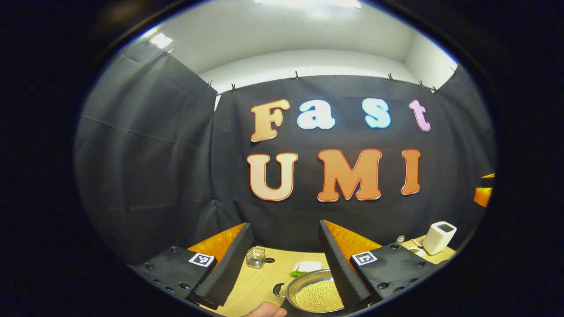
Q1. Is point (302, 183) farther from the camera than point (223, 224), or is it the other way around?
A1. Point (223, 224).

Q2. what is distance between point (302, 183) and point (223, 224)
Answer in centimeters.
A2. Approx. 60.4 cm.

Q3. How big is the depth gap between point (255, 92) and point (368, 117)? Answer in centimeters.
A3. Approx. 19.3 cm.

